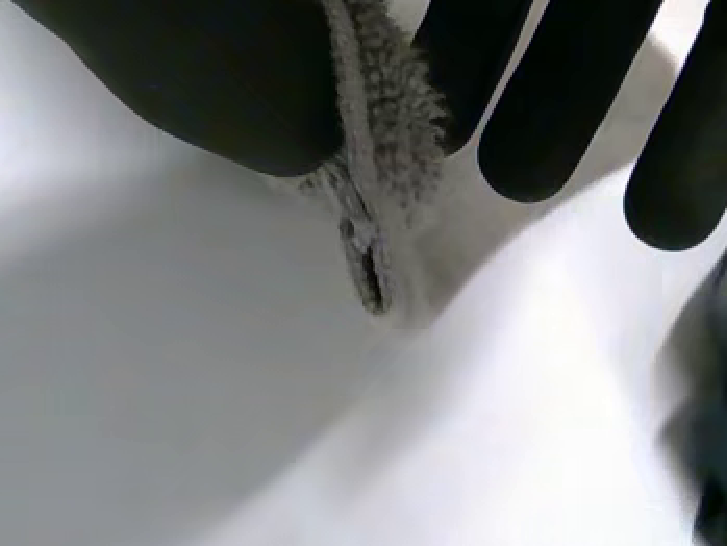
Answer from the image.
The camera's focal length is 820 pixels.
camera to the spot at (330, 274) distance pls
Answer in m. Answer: 0.228
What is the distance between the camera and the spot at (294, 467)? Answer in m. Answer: 0.197
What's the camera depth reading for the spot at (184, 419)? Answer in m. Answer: 0.188
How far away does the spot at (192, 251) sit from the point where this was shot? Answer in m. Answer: 0.206
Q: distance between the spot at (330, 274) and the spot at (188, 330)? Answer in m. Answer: 0.047
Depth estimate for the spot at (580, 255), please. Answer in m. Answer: 0.304
